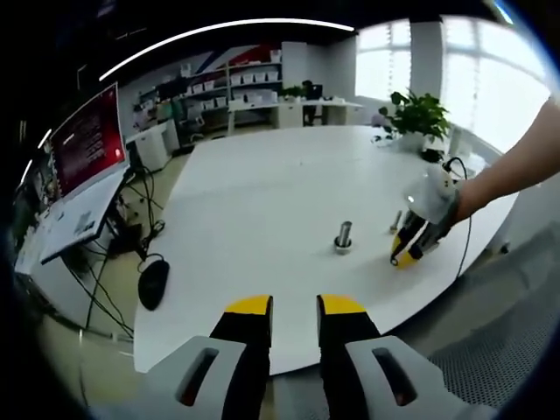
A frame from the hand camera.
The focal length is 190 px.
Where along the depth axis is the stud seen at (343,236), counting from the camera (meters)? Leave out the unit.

0.330

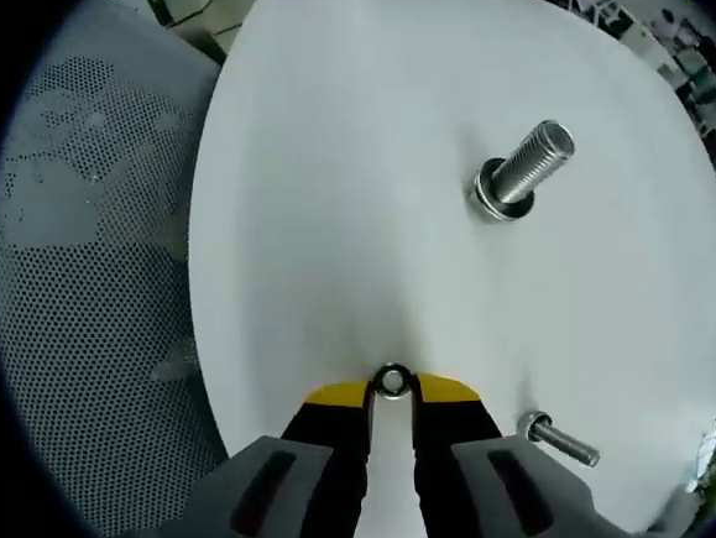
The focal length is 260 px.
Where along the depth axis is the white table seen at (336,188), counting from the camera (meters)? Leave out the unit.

0.139

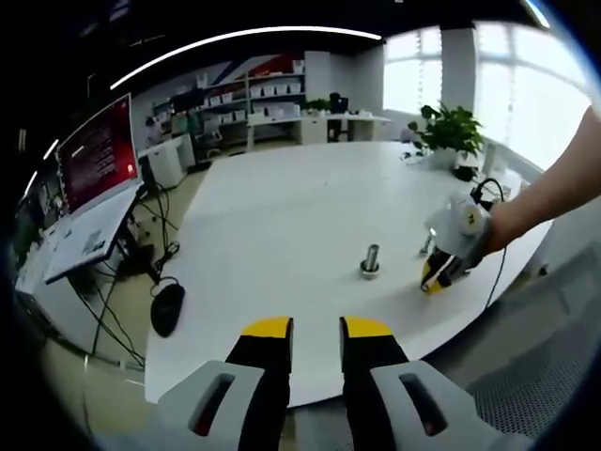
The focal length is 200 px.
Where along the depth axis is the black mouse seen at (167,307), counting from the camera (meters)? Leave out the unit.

0.265

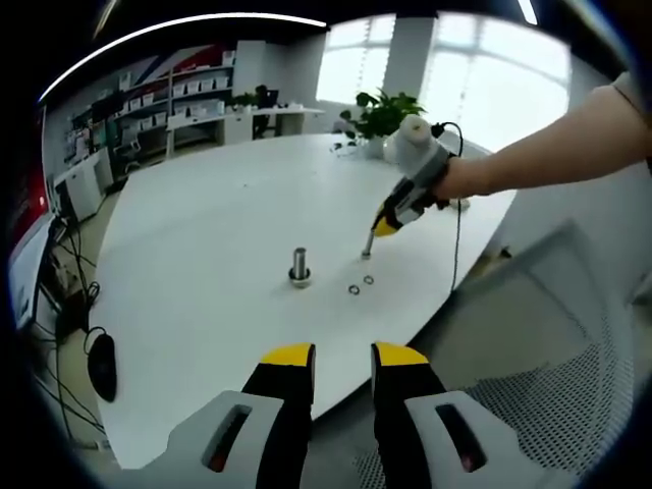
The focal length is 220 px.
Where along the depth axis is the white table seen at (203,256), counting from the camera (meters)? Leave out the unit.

0.355

